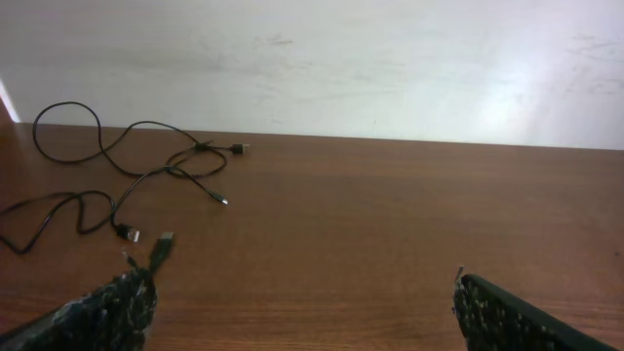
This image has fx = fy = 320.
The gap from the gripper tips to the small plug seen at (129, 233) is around 33 centimeters.
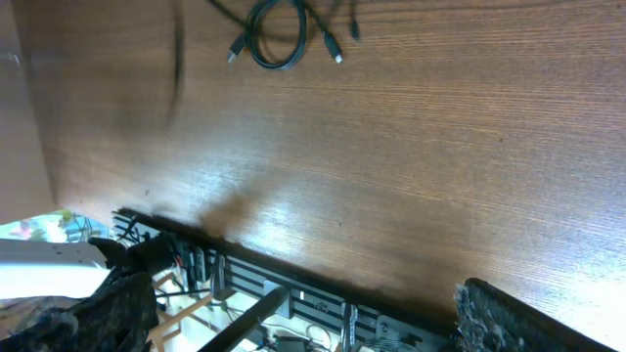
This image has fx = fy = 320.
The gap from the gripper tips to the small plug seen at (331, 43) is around 31 centimeters.
